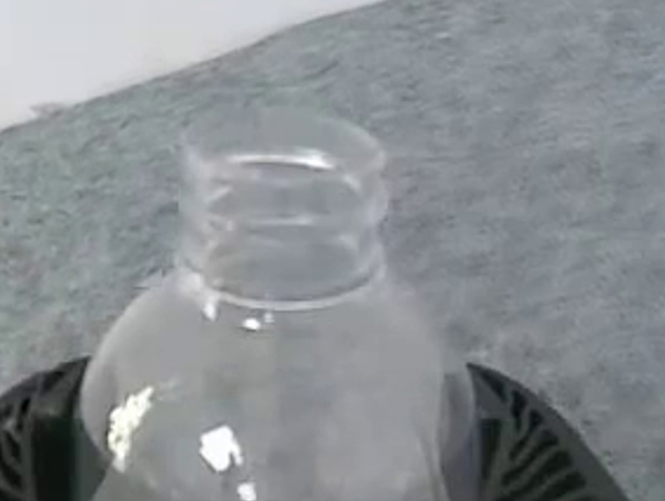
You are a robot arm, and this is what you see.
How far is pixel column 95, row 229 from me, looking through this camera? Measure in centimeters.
~39.4 centimeters.
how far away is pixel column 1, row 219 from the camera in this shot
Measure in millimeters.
~412 millimeters.
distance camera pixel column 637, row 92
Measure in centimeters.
~38.1 centimeters.
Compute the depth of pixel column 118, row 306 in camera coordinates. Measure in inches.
~14.2 inches.
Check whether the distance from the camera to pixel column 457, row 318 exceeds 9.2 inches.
Yes.
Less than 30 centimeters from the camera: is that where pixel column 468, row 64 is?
No.
